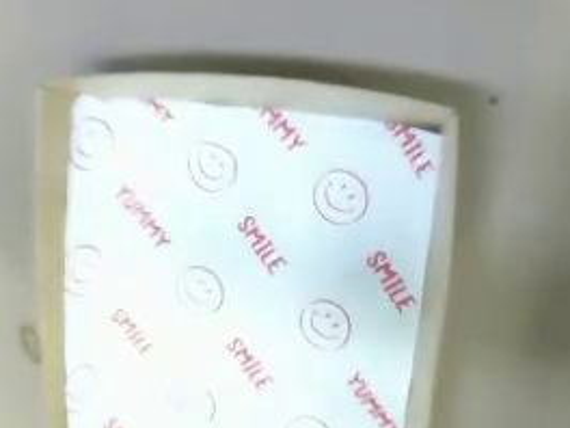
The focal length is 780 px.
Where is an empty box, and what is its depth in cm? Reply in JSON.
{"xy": [240, 299], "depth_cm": 26.6}
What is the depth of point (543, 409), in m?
0.25
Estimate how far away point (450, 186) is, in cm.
23.0
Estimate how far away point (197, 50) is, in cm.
24.3
